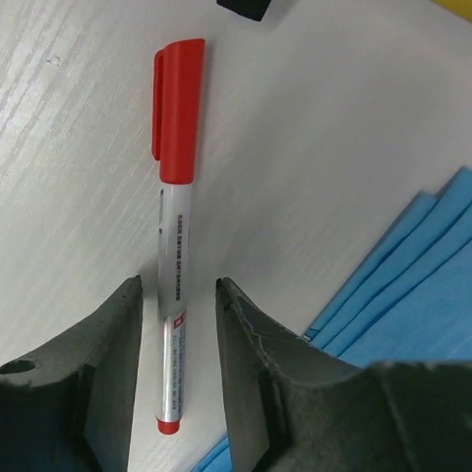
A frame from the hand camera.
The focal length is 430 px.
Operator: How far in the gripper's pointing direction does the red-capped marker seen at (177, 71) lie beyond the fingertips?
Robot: ~33 mm.
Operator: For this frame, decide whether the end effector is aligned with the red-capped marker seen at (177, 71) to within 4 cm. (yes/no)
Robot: No.
